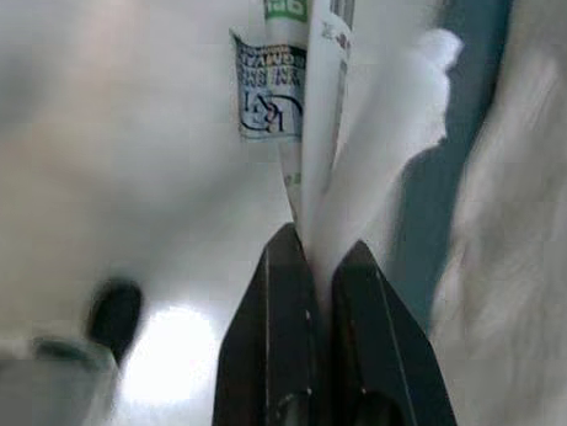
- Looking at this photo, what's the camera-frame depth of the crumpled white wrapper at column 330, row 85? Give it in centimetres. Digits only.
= 9.1
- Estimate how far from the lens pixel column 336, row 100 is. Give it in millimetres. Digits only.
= 90
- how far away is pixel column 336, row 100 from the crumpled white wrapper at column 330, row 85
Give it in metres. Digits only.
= 0.003
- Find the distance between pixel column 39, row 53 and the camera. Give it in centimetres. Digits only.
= 78.1
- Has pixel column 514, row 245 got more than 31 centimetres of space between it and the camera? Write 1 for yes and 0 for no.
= 1
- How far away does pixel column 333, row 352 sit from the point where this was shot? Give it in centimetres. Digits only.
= 7.4
